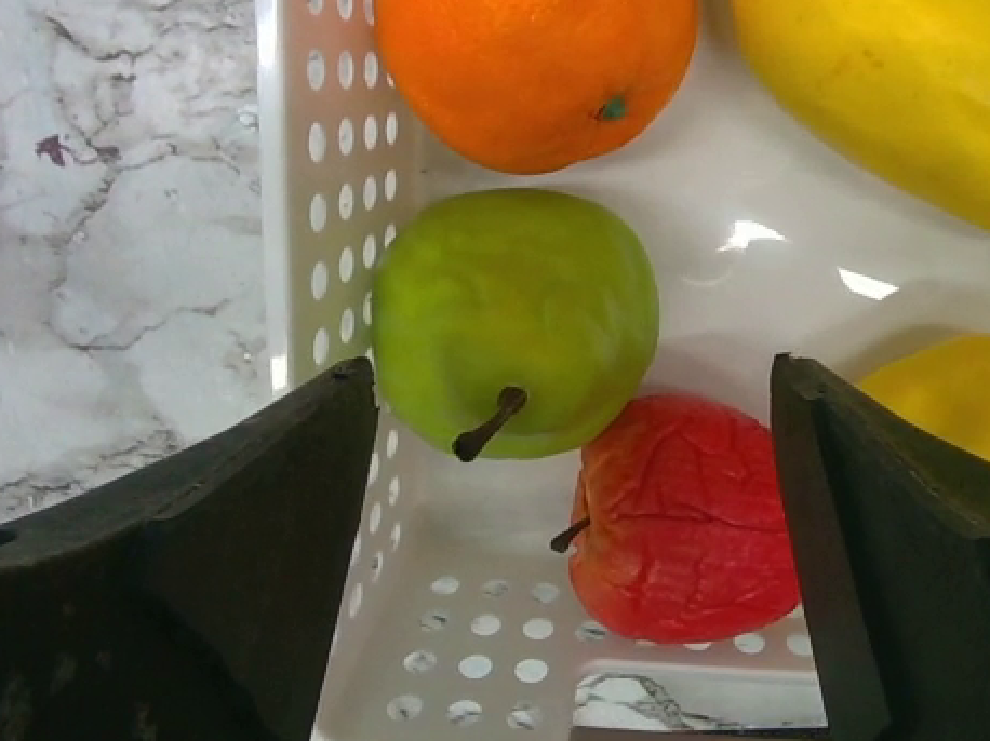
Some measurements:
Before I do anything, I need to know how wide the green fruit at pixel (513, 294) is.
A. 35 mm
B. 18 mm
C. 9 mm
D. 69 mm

D.

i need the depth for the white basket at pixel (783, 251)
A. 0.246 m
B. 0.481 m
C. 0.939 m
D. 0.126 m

A.

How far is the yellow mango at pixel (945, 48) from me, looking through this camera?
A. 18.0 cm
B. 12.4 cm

A.

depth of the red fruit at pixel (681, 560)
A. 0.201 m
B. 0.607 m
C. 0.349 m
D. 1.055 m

A.

